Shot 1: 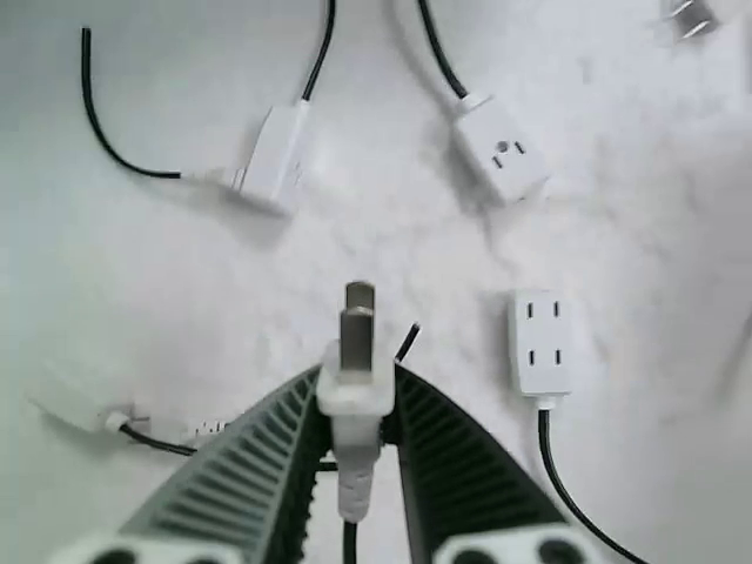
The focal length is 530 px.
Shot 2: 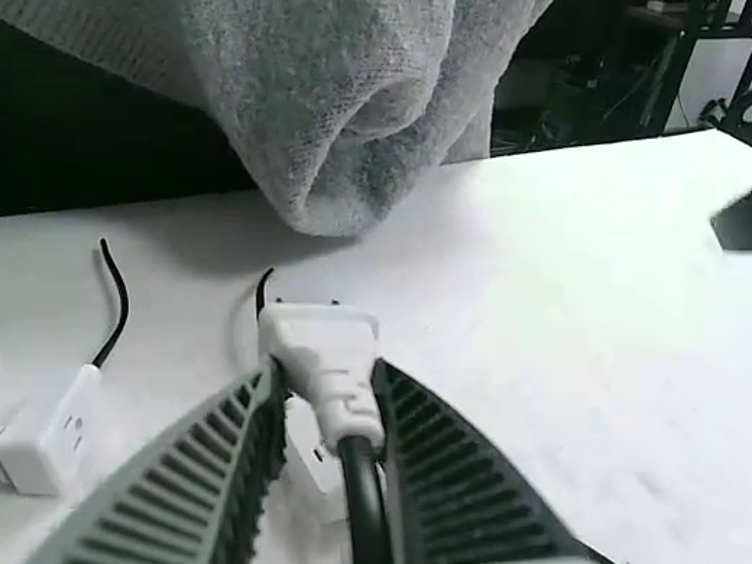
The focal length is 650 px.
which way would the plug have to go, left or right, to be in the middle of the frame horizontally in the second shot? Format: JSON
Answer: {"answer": "right"}
